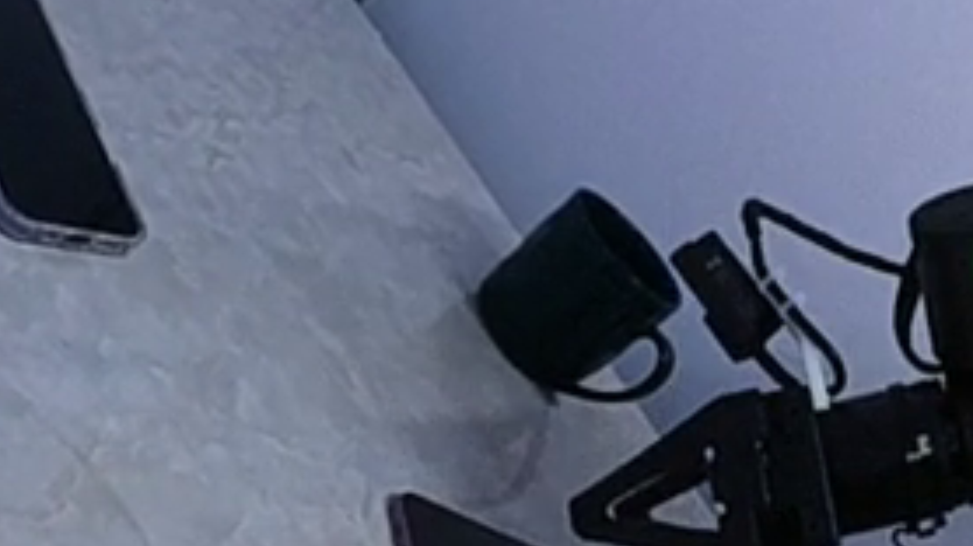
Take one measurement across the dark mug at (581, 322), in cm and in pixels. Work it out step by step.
True size ≈ 10.6 cm
Edges: (527, 377), (653, 250)
Size in the image = sqrt((653 - 527)^2 + (377 - 250)^2) = 179 px
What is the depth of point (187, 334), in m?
0.467
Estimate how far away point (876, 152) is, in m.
0.806
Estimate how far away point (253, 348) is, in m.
0.495
